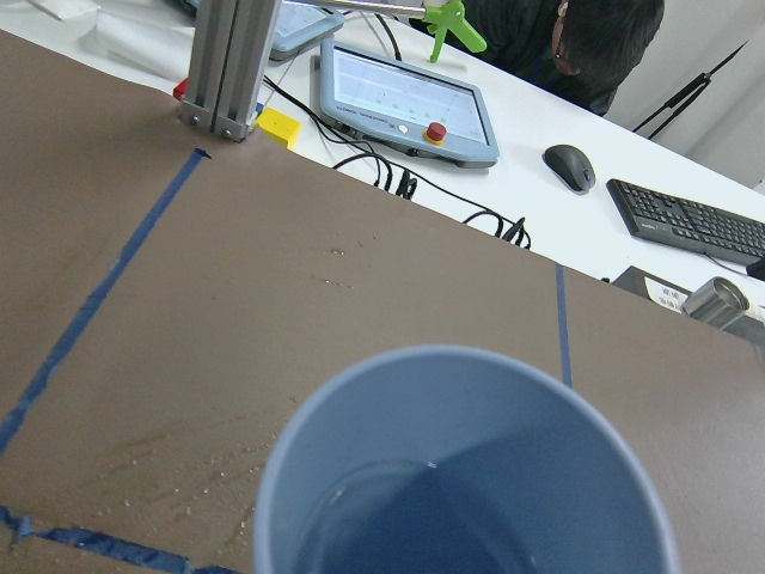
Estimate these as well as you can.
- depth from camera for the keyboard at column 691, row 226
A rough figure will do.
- The depth is 100 cm.
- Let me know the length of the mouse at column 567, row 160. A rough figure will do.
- Around 10 cm, longest side.
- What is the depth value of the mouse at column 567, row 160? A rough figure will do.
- The depth is 96 cm.
